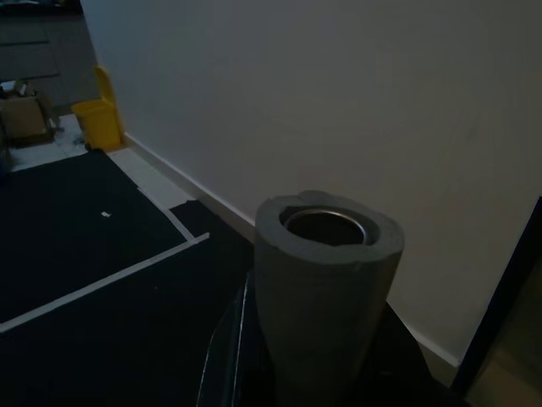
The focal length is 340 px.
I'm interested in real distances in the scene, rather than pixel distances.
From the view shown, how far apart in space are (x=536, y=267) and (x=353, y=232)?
613 millimetres

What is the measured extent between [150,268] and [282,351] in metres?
1.09

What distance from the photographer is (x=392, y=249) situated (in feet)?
0.21

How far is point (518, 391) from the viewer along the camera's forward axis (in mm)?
764

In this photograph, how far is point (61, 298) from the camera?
979 millimetres

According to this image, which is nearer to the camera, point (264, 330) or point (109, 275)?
point (264, 330)

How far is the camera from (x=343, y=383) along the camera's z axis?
0.07m

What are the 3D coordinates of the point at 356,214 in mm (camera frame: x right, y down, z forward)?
(19, 3, 75)

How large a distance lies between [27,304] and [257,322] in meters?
1.15

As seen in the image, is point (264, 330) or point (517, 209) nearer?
point (264, 330)

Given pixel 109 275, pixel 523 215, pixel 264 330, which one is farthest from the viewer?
pixel 109 275

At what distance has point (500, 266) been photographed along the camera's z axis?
22.28 inches

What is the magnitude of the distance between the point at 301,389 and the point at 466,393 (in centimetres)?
81.9

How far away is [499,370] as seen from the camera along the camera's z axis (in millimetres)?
801

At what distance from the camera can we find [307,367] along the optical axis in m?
0.07

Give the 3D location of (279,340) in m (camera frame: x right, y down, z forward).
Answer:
(0.002, 0.027, 0.066)

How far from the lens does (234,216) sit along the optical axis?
3.971 feet

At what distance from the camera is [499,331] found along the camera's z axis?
59.4 centimetres

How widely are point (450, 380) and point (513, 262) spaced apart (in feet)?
1.09

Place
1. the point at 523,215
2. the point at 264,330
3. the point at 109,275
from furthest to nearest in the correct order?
the point at 109,275 → the point at 523,215 → the point at 264,330

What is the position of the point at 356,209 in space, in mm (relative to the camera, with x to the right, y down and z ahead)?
(19, 2, 77)

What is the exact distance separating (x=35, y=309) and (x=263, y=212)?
1126mm
